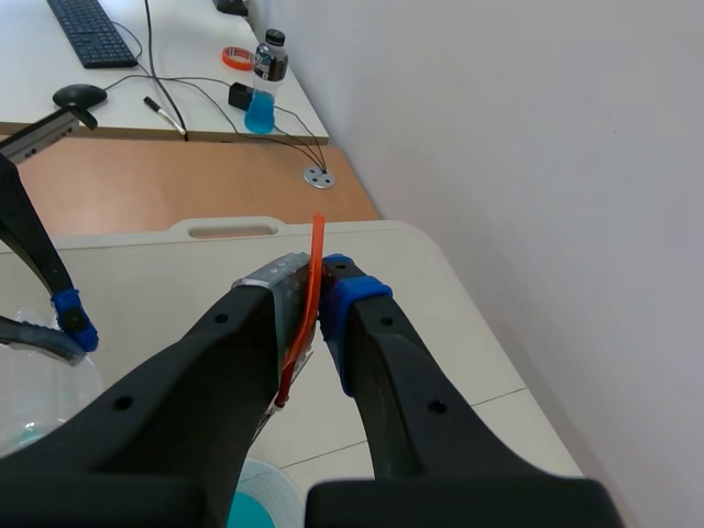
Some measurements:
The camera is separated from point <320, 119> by 1.150 metres.
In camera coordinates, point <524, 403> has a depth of 0.468 metres.
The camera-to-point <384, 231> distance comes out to 0.577 metres.
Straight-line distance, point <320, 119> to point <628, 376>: 0.922 metres.
